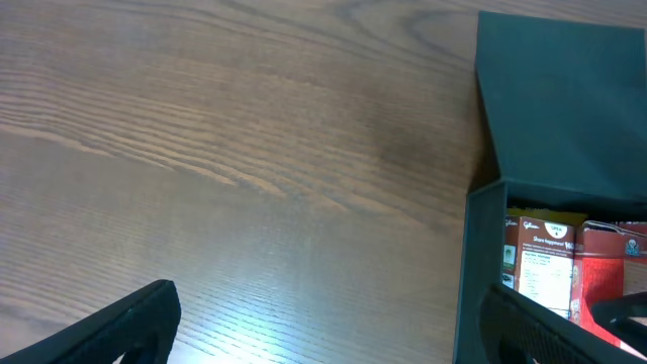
gripper move toward the box located at column 560, row 69 (inches)	right 11.1; up 0.9; forward 13.5
